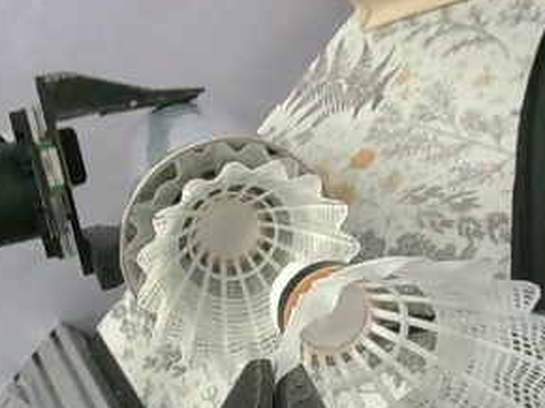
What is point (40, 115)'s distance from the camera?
1.260 ft

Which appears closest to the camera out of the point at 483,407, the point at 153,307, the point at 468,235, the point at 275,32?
the point at 483,407

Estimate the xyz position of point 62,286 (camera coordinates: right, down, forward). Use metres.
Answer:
(-0.213, 0.084, 0.745)

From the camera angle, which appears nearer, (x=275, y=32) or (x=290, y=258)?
(x=290, y=258)

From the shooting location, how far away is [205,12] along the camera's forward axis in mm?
715

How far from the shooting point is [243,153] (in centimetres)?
22.3

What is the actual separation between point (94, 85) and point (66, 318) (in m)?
0.431

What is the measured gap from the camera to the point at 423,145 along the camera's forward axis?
56.3cm

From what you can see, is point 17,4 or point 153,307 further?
point 17,4

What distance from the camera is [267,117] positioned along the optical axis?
721 millimetres

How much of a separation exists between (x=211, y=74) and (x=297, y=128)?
0.118 meters

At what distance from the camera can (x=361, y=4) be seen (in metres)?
0.685

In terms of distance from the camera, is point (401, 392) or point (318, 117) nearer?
point (401, 392)

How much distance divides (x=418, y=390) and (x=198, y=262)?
92 mm

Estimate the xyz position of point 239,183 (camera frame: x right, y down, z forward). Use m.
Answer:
(-0.010, -0.006, 0.226)

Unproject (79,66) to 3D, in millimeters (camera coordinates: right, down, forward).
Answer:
(-172, -121, 676)

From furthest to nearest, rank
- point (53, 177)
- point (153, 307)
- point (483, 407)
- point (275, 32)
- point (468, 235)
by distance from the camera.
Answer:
point (275, 32) → point (468, 235) → point (53, 177) → point (153, 307) → point (483, 407)

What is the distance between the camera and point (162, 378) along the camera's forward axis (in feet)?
1.983

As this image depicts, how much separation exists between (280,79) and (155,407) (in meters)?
0.361

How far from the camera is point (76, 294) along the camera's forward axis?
0.754 meters

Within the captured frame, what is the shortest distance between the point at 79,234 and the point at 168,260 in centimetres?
20.4

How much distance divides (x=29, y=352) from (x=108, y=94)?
454 millimetres

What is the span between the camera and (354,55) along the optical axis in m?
0.686
